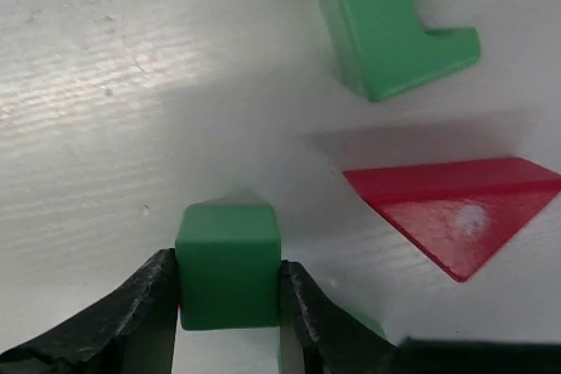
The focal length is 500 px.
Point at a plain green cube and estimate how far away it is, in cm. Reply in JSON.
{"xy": [228, 244], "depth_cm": 14.0}
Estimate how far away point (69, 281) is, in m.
0.17
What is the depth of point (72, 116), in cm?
15.4
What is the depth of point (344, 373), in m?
0.06
